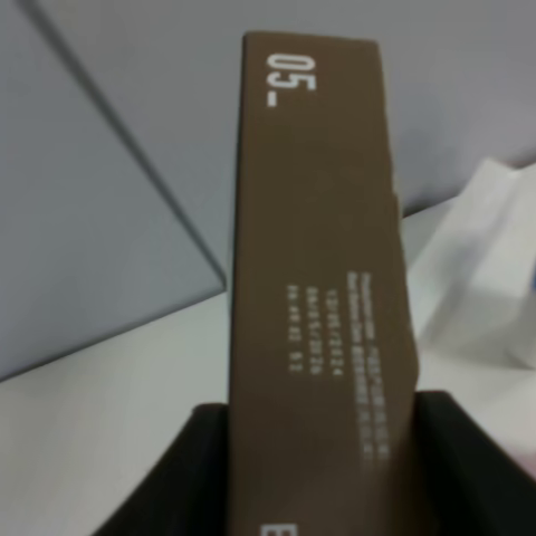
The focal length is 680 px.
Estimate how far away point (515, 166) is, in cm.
50.6
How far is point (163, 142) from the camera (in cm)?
32.9
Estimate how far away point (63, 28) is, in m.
0.254
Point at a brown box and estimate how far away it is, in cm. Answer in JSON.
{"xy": [323, 356], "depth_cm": 10.8}
